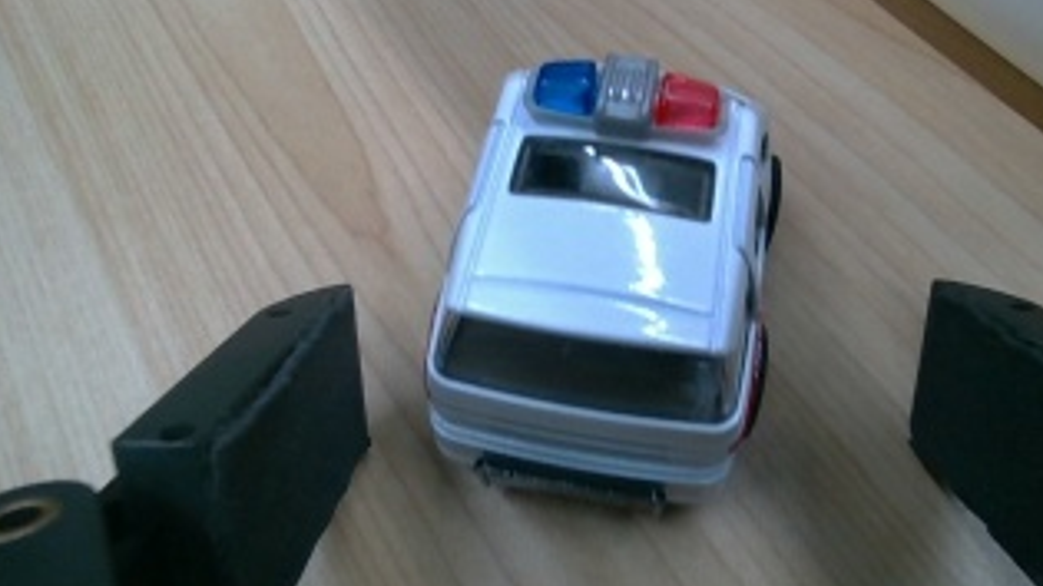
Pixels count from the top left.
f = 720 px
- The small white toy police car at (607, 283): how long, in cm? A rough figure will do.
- Looks like 5 cm.
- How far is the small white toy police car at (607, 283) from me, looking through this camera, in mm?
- About 75 mm from the camera.
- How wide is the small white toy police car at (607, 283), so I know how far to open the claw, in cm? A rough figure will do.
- That'd be about 3 cm.
